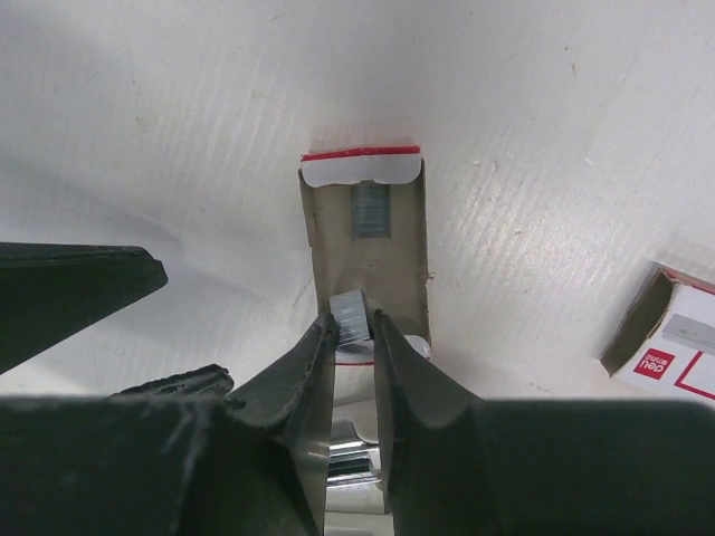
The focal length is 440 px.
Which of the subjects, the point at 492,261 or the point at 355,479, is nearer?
the point at 492,261

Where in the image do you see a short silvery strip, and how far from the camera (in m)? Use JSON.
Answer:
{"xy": [351, 317], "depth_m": 0.149}

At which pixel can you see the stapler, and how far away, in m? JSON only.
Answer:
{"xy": [355, 463], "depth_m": 0.162}

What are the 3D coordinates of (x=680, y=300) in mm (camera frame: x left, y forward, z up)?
(-100, 134, -9)

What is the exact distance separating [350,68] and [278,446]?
0.402ft

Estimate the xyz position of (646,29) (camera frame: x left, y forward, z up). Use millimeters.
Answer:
(-84, 126, 71)

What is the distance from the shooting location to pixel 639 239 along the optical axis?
144 millimetres

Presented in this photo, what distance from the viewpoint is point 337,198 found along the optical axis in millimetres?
148

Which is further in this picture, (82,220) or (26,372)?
(26,372)

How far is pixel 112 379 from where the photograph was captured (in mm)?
180

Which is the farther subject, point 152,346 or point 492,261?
point 152,346

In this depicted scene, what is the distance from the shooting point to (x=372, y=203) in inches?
5.78

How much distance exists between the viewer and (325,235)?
15.2 cm

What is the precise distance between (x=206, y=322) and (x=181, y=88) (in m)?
0.084

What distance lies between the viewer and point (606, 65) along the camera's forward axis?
0.130 m

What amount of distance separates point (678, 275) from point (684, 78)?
61mm

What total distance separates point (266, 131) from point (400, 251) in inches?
2.39

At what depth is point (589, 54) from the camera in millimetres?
129

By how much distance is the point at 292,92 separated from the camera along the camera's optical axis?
5.53 inches
